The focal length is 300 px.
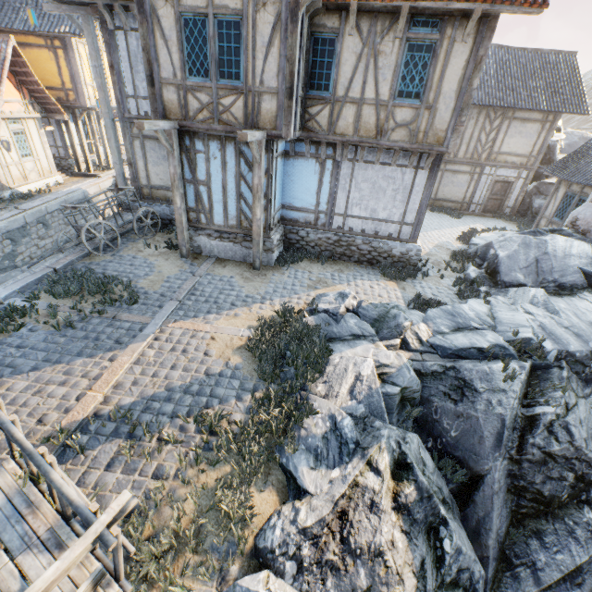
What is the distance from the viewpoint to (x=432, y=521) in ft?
14.7

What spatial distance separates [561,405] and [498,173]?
1643cm

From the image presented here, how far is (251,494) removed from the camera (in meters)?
4.14

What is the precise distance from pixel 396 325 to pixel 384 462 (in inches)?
141

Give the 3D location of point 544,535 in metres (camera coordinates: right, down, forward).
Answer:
(5.70, 5.49, 6.80)

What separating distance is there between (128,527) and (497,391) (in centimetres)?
673

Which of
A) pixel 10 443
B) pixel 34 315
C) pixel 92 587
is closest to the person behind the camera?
pixel 92 587

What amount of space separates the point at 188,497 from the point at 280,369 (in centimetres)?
271

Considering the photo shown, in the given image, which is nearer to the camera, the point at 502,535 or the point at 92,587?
the point at 92,587

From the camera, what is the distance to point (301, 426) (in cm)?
499

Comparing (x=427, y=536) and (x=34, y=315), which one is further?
(x=34, y=315)

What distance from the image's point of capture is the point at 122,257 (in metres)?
9.94

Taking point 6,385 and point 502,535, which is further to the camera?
point 502,535

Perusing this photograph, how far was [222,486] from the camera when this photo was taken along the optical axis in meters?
4.04

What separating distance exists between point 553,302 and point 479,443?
20.2 ft

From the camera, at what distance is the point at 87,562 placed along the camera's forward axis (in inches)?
110

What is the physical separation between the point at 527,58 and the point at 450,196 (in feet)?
26.9

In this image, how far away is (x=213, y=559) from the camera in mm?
3438

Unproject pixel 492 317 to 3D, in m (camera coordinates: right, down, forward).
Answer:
(5.48, 0.61, 8.25)

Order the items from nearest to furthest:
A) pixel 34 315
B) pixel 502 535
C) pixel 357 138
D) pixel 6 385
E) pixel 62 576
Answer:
pixel 62 576 → pixel 6 385 → pixel 502 535 → pixel 34 315 → pixel 357 138

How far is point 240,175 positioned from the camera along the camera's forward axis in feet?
29.4

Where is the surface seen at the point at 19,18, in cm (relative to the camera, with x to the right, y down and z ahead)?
(-1372, -1376, 1470)

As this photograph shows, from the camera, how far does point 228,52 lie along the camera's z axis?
24.2 feet
